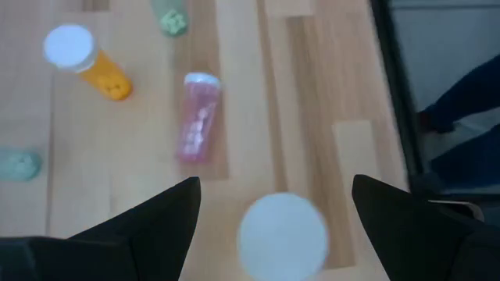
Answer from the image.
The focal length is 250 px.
(1) Would the white-capped amber bottle at 73,51 have to move rightward in the picture to reach its centre?
Solution: Yes
(2) If a scanner swept across the photo starting from its left edge, which would it reach first, the round white cap at 283,232 or the white-capped amber bottle at 73,51?
Solution: The white-capped amber bottle
(3) Pushing a blind up over this picture from the bottom, which disappears first: the white-capped amber bottle at 73,51 or the round white cap at 283,232?
Solution: The round white cap
